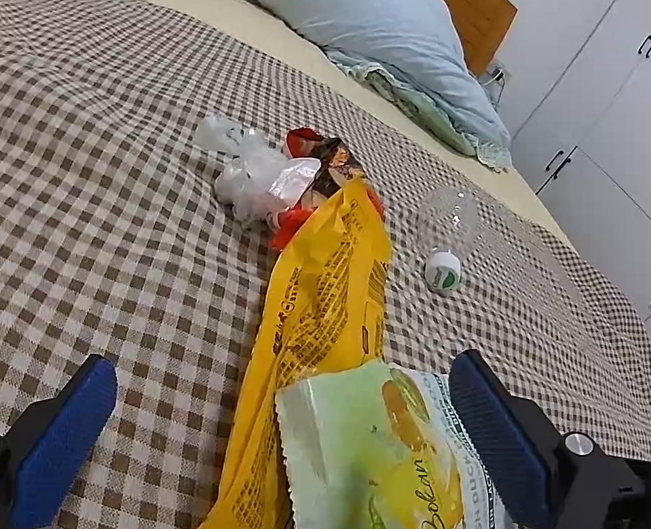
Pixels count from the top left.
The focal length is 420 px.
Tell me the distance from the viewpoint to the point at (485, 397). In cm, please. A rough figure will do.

It's roughly 9 centimetres from the lens.

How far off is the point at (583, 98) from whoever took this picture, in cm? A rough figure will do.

The depth is 158 centimetres.

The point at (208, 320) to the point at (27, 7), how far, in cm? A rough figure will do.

They're about 40 centimetres apart.

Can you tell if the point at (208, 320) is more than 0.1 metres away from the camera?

yes

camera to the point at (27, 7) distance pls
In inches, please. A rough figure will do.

It's about 12 inches away.

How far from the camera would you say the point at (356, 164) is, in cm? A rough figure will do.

28 centimetres.

